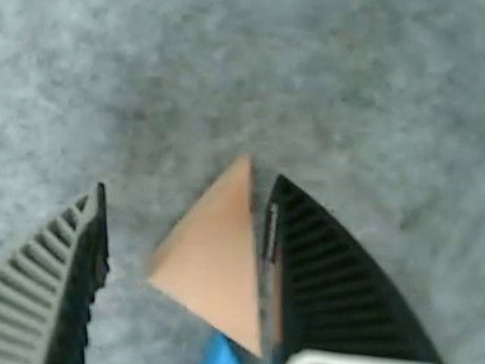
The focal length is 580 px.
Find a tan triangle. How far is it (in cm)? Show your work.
Pixel: (213, 257)
Edge pixels: (148, 260), (255, 255)
Size in pixels = sqrt((255 - 148)^2 + (260 - 255)^2) = 107 px
Real size: about 2.5 cm
Depth = focal length * real size / size in pixels = 580 * 2.5 / 107 = 13.6 cm
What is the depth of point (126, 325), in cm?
13.9
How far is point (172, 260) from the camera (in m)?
0.13
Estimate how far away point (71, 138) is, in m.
0.13
